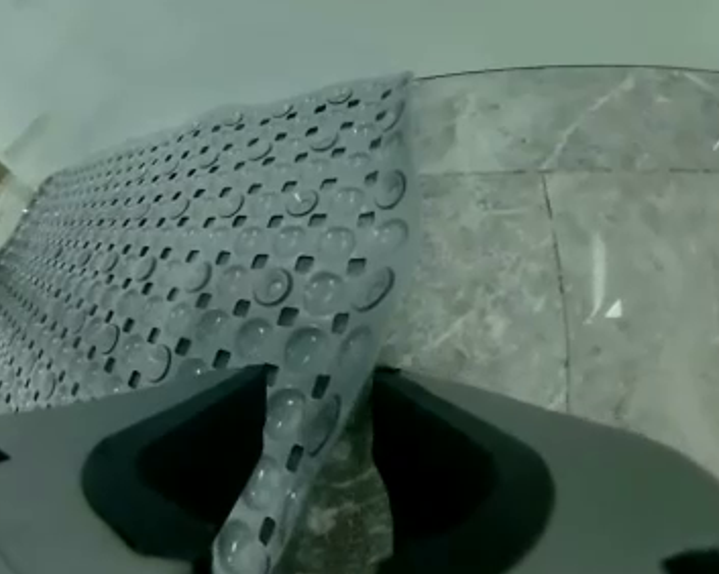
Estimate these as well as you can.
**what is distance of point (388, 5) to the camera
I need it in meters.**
0.147

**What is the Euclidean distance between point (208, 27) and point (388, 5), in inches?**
5.8

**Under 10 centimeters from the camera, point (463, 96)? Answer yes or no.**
no

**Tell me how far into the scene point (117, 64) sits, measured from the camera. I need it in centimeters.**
20.7

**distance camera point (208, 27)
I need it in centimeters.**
17.0

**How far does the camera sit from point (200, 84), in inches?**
8.8

